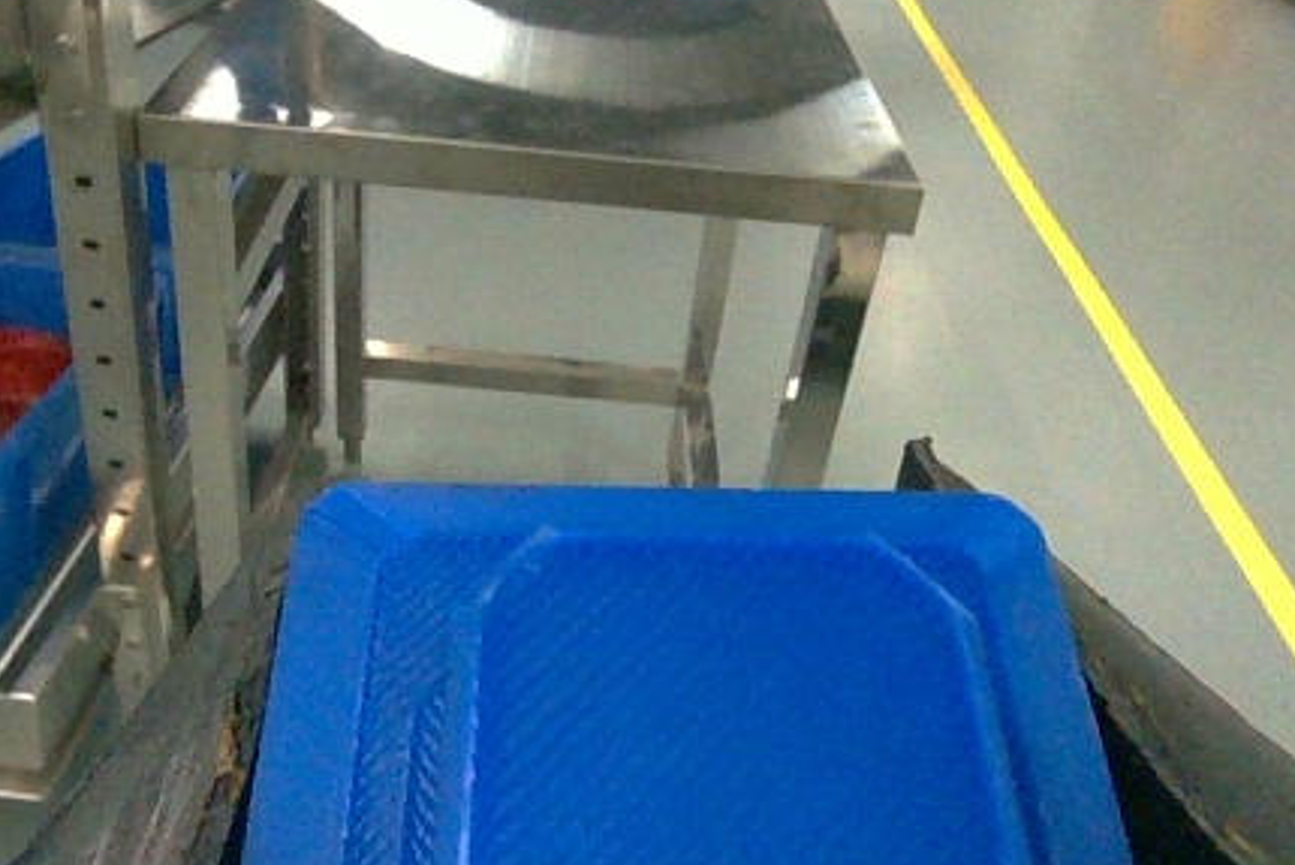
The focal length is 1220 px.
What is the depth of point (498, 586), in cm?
7.0
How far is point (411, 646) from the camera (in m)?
0.07
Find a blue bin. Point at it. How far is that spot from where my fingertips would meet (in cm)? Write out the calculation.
Where the fingertips would meet: at (613, 529), depth ≈ 10.0 cm
Blue bin: at (573, 712), depth ≈ 6.7 cm
Ahead = object depth − fingertip depth = 6.7 − 10.0 = -3.3 cm
Right of the fingertips ≈ -0.5 cm
Down from the fingertips ≈ 0.3 cm
Total distance = √(ahead² + right² + down²) = √((-3.3)² + (-0.5)² + 0.3²) = 3.4 cm
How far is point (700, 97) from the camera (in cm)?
94.7
